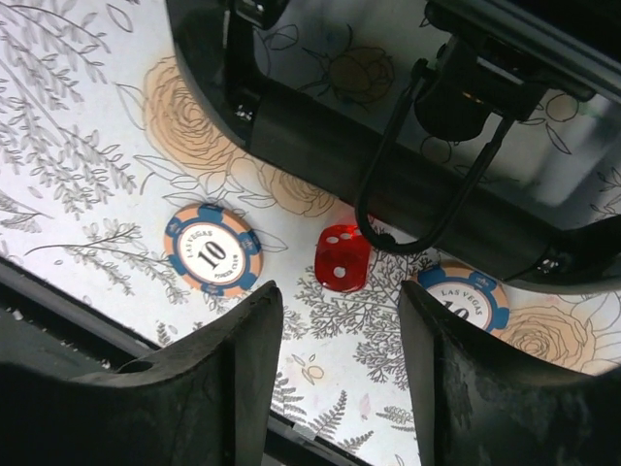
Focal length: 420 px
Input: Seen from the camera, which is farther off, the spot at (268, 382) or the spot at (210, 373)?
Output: spot at (268, 382)
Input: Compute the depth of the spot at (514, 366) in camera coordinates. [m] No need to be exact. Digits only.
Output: 0.07
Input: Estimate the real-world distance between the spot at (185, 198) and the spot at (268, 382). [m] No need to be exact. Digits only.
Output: 0.08
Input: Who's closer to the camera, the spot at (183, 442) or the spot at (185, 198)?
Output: spot at (183, 442)
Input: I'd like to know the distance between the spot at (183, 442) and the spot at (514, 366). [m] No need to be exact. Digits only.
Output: 0.05
